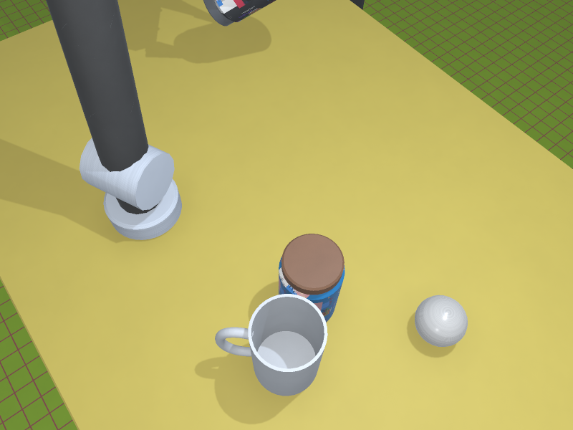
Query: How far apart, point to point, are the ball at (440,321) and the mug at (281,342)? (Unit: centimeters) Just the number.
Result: 17.7
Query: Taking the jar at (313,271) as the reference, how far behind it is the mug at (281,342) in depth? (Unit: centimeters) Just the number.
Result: 7.8
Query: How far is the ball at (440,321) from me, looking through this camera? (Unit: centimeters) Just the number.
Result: 51.1
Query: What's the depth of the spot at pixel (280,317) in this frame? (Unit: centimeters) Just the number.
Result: 51.0
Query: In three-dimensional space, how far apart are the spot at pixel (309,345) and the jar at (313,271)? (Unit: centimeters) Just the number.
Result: 12.1
